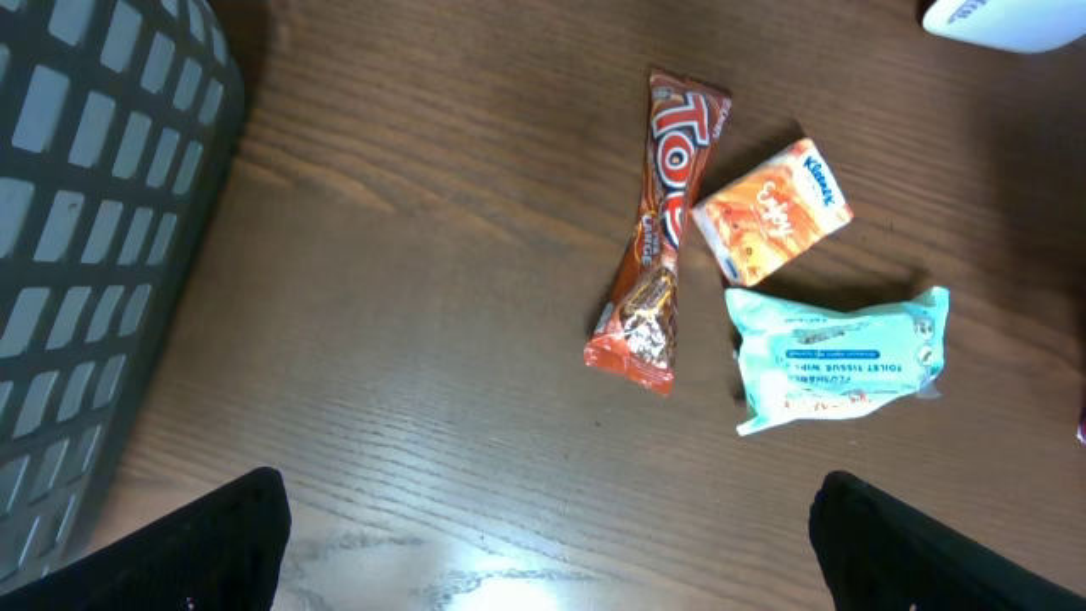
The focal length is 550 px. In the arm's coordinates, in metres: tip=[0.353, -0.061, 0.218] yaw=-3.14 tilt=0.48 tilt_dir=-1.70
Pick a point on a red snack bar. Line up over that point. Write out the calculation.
Red snack bar: pixel (632, 345)
Going straight down, the gripper lands at: (518, 370)
Offset right in the picture ≈ 0.061 m
Offset up in the picture ≈ 0.017 m
Picture right, in the arm's axes = (cos(yaw), sin(yaw)) = (cos(-3.14), sin(-3.14)) = (-1.000, -0.002)
Picture up, in the arm's axes = (-sin(yaw), cos(yaw)) = (0.002, -1.000)
Move = offset right × picture right + offset up × picture up = 0.061 × (-1.000, -0.002) + 0.017 × (0.002, -1.000) = (-0.061, -0.017) m
New position = tip + move = (0.353, -0.061) + (-0.061, -0.017) = (0.292, -0.078) m
Length of the move = √((-0.061)² + (-0.017)²) = 0.063 m
Already lined up (within 0.02 m)? 0.063 ≥ 0.02, so no
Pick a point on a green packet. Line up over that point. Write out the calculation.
Green packet: pixel (832, 362)
Going straight down, the gripper lands at: (518, 370)
Offset right in the picture ≈ 0.164 m
Offset up in the picture ≈ 0.010 m
Picture right, in the arm's axes = (cos(yaw), sin(yaw)) = (cos(-3.14), sin(-3.14)) = (-1.000, -0.002)
Picture up, in the arm's axes = (-sin(yaw), cos(yaw)) = (0.002, -1.000)
Move = offset right × picture right + offset up × picture up = 0.164 × (-1.000, -0.002) + 0.010 × (0.002, -1.000) = (-0.164, -0.010) m
New position = tip + move = (0.353, -0.061) + (-0.164, -0.010) = (0.189, -0.071) m
Length of the move = √((-0.164)² + (-0.010)²) = 0.164 m
Already lined up (within 0.02 m)? 0.164 ≥ 0.02, so no
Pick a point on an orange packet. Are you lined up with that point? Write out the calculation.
Orange packet: pixel (764, 219)
Going straight down, the gripper lands at: (518, 370)
Offset right in the picture ≈ 0.131 m
Offset up in the picture ≈ 0.086 m
Picture right, in the arm's axes = (cos(yaw), sin(yaw)) = (cos(-3.14), sin(-3.14)) = (-1.000, -0.002)
Picture up, in the arm's axes = (-sin(yaw), cos(yaw)) = (0.002, -1.000)
Move = offset right × picture right + offset up × picture up = 0.131 × (-1.000, -0.002) + 0.086 × (0.002, -1.000) = (-0.131, -0.086) m
New position = tip + move = (0.353, -0.061) + (-0.131, -0.086) = (0.222, -0.147) m
Length of the move = √((-0.131)² + (-0.086)²) = 0.157 m
Lined up (within 0.02 m)? 0.157 ≥ 0.02, so no
